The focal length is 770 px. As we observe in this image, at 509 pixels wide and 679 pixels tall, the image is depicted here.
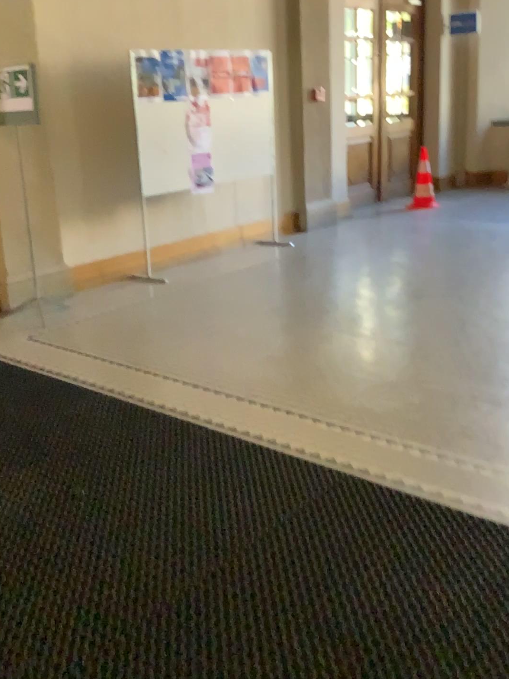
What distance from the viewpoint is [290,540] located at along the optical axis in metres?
2.72

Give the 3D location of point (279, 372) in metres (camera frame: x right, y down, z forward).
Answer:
(0.14, 0.18, 4.32)

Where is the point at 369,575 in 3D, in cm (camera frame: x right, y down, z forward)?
(37, 75, 251)

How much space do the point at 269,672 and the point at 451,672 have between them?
0.48m

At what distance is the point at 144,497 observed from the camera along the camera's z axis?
3020 mm

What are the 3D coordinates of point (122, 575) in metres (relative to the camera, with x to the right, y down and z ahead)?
(-0.44, 0.78, 2.55)

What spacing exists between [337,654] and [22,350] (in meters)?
3.31

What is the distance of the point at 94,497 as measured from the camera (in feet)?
9.94

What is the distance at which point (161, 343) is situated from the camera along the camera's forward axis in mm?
4890

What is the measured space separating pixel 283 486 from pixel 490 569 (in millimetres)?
859

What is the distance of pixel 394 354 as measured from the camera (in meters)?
4.51

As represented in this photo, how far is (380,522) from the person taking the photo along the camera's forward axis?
2.81 m

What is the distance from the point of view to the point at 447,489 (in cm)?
301

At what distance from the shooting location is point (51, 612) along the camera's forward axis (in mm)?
2393

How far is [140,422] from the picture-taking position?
12.3ft
